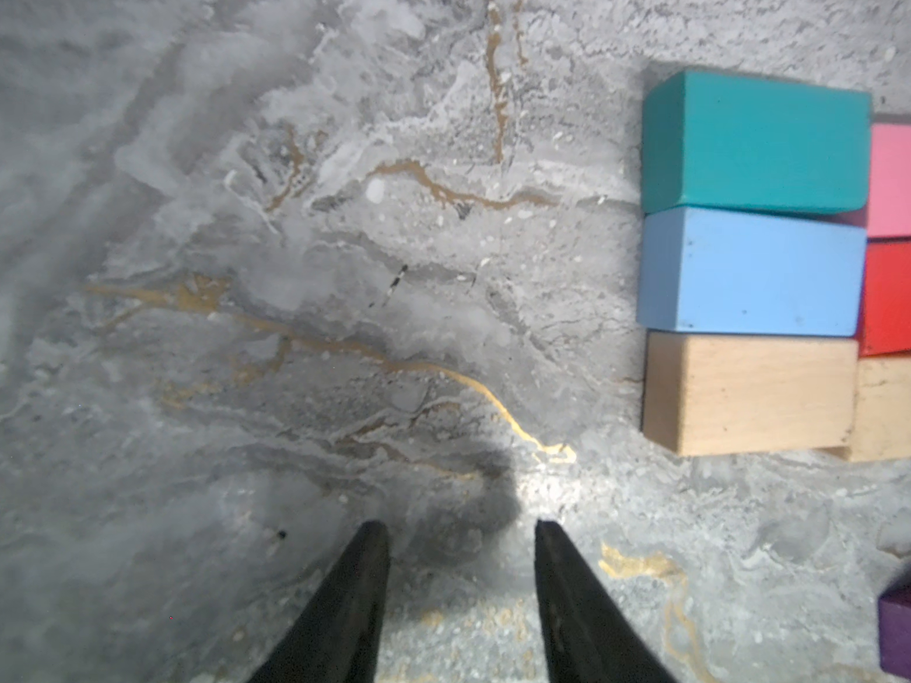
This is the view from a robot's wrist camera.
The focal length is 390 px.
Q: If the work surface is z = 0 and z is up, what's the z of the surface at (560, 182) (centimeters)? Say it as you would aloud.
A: zero centimetres
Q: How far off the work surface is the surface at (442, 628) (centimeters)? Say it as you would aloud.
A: zero centimetres
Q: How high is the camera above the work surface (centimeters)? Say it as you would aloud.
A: ten centimetres
